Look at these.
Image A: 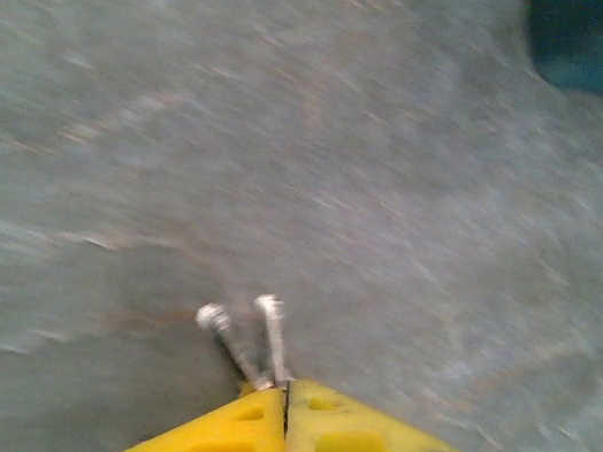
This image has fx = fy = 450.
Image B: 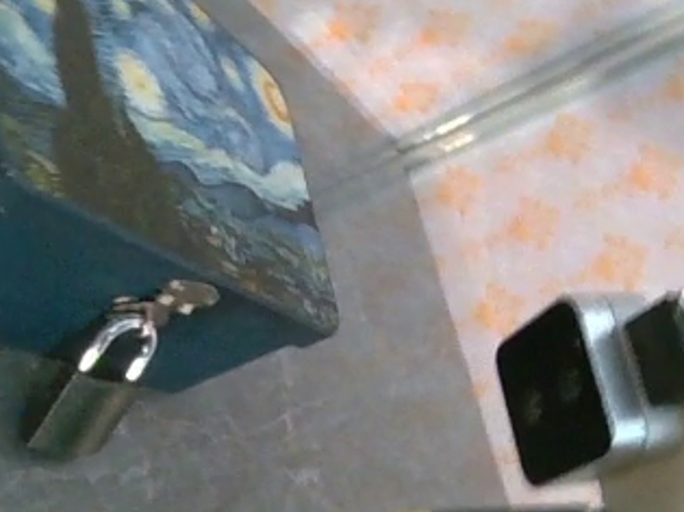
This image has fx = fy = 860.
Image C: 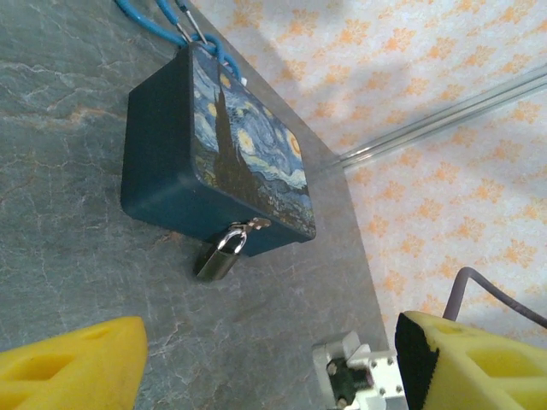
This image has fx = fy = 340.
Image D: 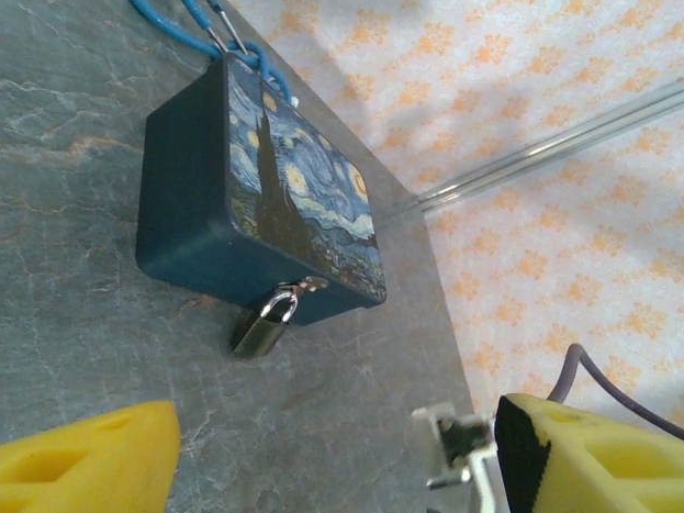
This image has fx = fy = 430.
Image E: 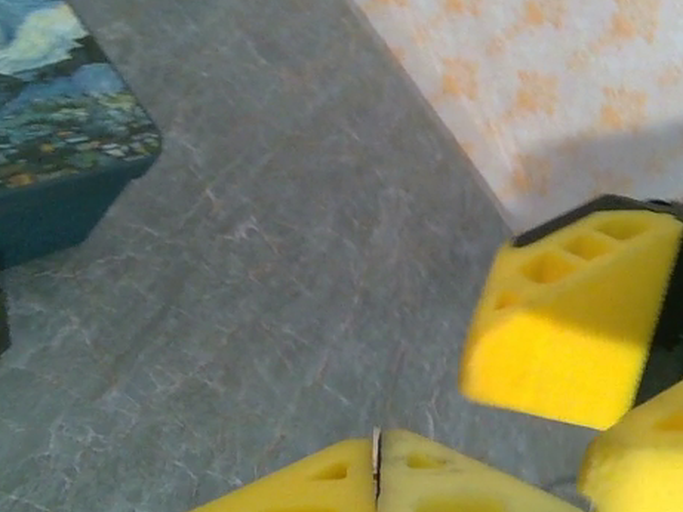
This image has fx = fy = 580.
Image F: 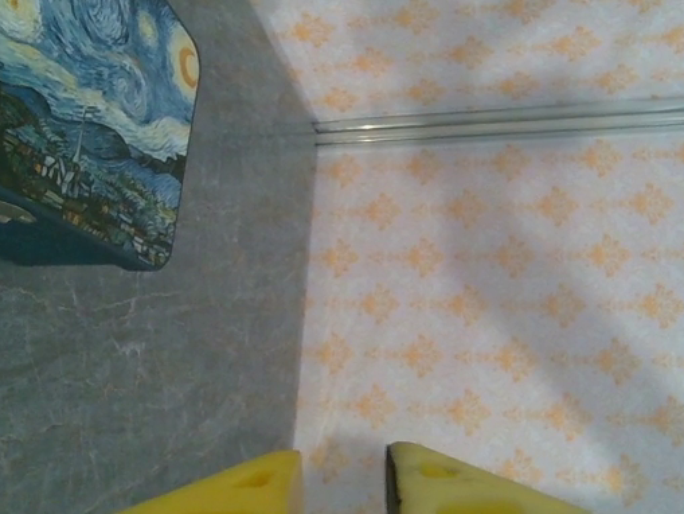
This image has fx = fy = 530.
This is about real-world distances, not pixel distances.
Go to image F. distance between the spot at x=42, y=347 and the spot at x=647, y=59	0.717 metres
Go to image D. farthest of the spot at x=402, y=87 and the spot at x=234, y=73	The spot at x=402, y=87
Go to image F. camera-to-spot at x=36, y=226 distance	0.194 metres
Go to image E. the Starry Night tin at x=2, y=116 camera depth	0.209 metres
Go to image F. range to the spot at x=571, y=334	0.684 metres
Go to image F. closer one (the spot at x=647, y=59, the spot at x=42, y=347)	The spot at x=42, y=347
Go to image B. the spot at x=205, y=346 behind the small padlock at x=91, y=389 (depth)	0.046 metres
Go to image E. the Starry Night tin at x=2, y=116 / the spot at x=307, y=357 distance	0.203 metres
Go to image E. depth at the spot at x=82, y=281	0.280 metres
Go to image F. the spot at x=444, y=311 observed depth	0.731 metres
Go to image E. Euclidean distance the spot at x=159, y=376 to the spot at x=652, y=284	0.224 metres
